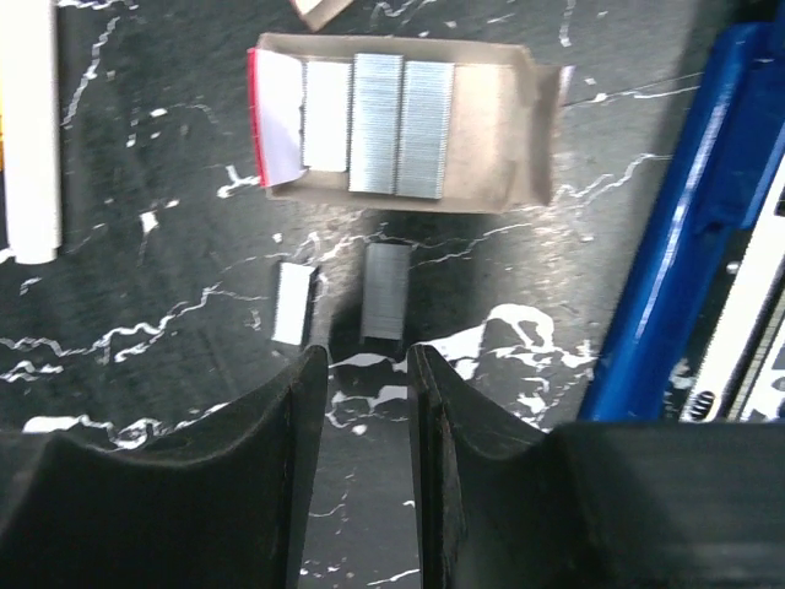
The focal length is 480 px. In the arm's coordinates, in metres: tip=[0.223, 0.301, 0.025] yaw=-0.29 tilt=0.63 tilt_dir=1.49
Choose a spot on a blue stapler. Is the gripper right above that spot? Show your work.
Blue stapler: pixel (724, 183)
Where the gripper would land: (372, 342)
Offset right in the picture ≈ 0.091 m
Offset up in the picture ≈ 0.053 m
Picture right, in the arm's axes = (cos(yaw), sin(yaw)) = (cos(-0.29), sin(-0.29)) = (0.958, -0.286)
Picture up, in the arm's axes = (-sin(yaw), cos(yaw)) = (0.286, 0.958)
Move = offset right · picture right + offset up · picture up = 0.091 · (0.958, -0.286) + 0.053 · (0.286, 0.958) = (0.102, 0.025) m
Goal = tip + move = (0.223, 0.301) + (0.102, 0.025) = (0.325, 0.326) m
Length of the move = √(0.102² + 0.025²) = 0.105 m
Lined up (within 0.02 m)? 0.105 ≥ 0.02, so no
